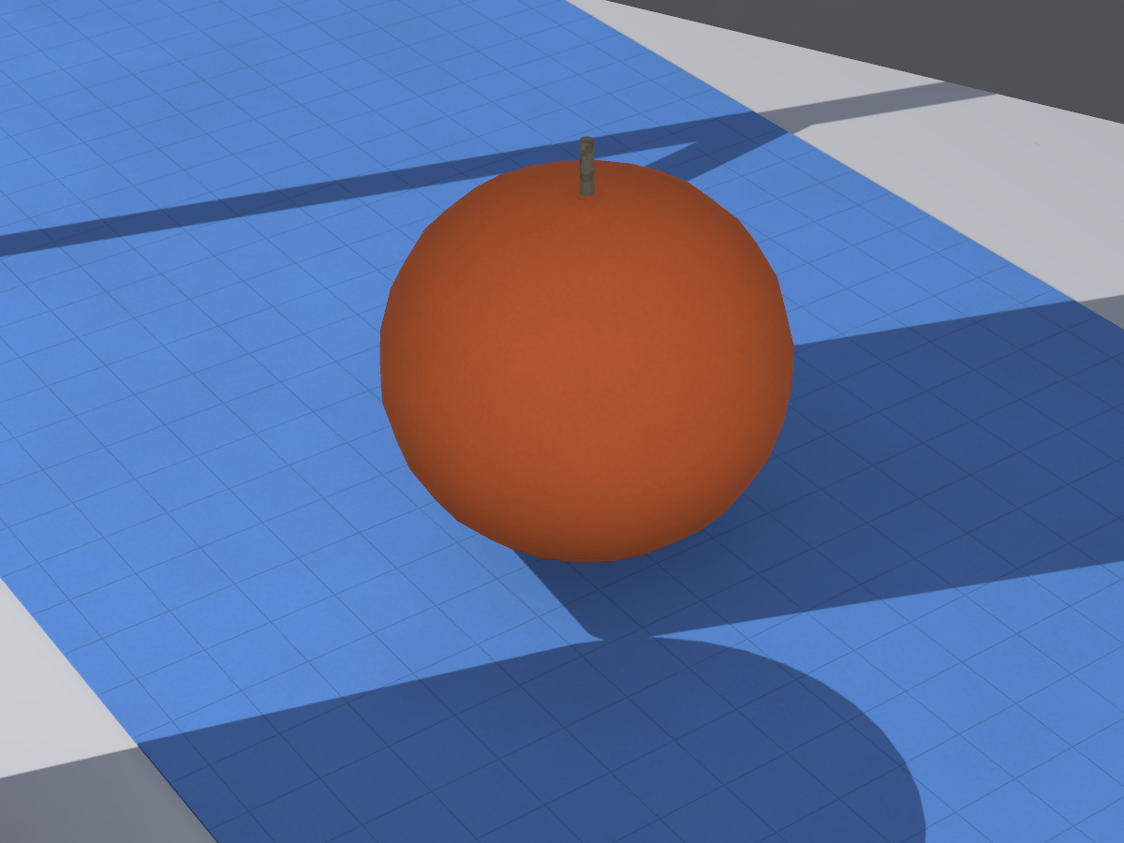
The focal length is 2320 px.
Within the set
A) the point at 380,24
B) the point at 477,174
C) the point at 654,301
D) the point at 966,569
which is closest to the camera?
the point at 654,301

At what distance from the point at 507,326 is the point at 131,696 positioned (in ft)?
0.296

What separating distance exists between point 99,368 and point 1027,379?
19.0 cm

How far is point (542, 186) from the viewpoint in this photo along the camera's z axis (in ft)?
1.315

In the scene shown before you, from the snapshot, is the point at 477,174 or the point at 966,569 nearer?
the point at 966,569

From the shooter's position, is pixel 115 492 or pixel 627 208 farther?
pixel 115 492

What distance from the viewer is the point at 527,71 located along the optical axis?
1.937ft

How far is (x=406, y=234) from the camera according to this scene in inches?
20.57

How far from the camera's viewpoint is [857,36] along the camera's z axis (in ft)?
2.978

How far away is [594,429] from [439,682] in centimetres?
5.3

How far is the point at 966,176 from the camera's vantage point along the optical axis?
0.546m

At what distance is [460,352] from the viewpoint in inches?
15.25

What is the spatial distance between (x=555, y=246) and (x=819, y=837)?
106 mm

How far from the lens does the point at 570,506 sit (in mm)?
390

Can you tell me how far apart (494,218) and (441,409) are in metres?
0.034

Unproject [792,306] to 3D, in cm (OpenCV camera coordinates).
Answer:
(5.0, -2.5, 49.7)

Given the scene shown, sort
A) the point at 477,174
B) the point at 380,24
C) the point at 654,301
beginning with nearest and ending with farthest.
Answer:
the point at 654,301, the point at 477,174, the point at 380,24

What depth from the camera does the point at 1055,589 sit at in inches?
16.44

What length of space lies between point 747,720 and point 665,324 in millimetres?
68

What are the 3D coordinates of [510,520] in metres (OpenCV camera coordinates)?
(-0.009, 0.017, 0.397)

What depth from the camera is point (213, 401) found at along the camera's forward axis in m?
0.468

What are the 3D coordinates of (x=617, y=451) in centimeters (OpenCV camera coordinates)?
(0.9, 0.5, 38.4)

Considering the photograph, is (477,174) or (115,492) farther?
(477,174)
